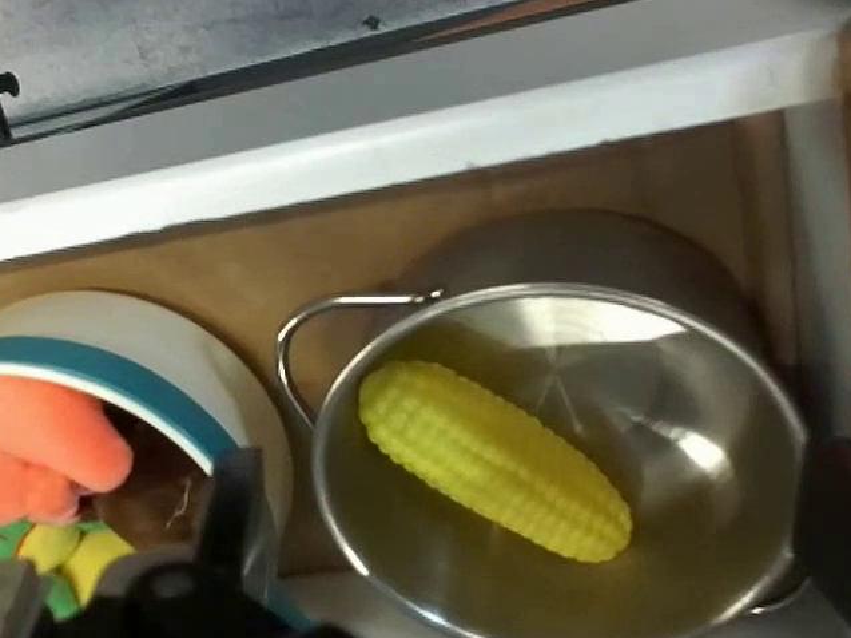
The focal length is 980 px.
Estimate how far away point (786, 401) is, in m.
0.215
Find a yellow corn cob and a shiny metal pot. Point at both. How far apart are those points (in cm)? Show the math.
Yellow corn cob: at (454, 435), depth ~ 27.3 cm
Shiny metal pot: at (632, 297), depth ~ 21.8 cm
Offset in the image plane ~ 4.9 cm
Depth offset = 27.3 - 21.8 = 5.5 cm
Straight-line distance = sqrt(offset in the image plane**2 + depth offset**2) = sqrt(4.9**2 + 5.5**2) = 7.4 cm
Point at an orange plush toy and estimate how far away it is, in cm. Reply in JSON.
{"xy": [38, 451], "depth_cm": 26.1}
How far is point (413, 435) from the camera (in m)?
0.275
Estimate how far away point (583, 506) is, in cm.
27.4
